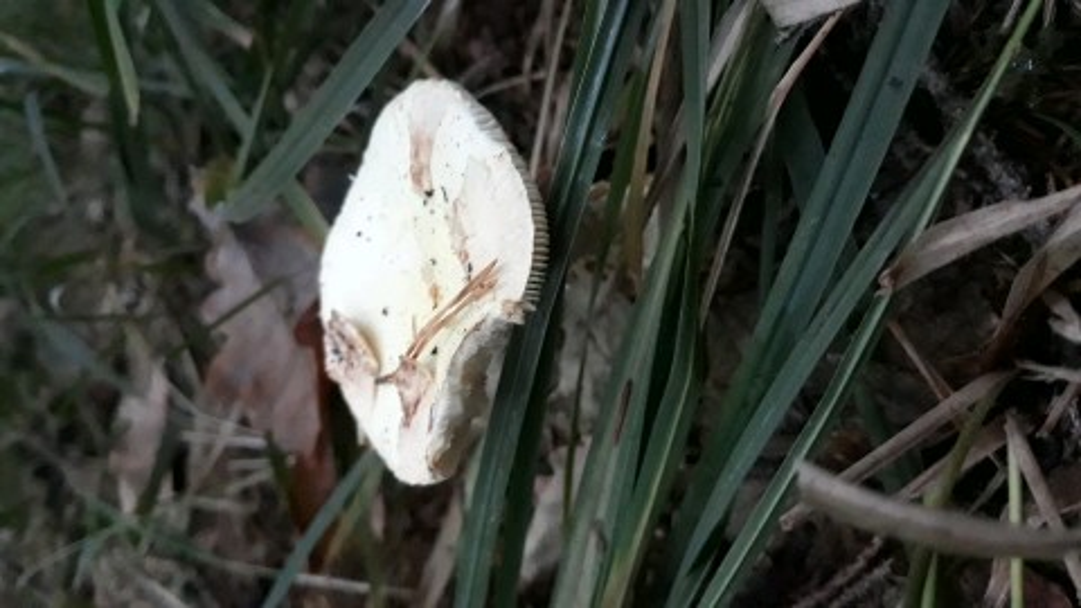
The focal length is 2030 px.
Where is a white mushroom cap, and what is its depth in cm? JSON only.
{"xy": [429, 275], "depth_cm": 36.2}
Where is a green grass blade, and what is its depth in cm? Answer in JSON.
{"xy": [43, 147], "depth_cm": 44.4}
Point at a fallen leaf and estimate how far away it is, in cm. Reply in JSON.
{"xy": [262, 327], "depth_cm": 45.5}
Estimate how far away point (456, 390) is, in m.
0.342
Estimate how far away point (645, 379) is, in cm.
34.2
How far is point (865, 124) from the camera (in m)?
0.322
